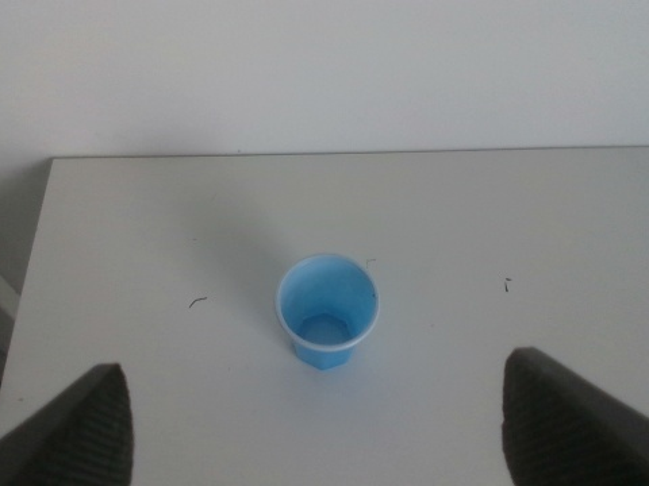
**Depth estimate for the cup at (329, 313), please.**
48.5 cm

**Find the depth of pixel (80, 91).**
49.5 cm

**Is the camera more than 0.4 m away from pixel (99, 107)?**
yes

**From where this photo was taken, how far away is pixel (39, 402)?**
45.2 cm

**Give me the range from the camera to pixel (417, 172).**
56.7 cm

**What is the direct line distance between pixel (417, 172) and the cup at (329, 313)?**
16.8 cm

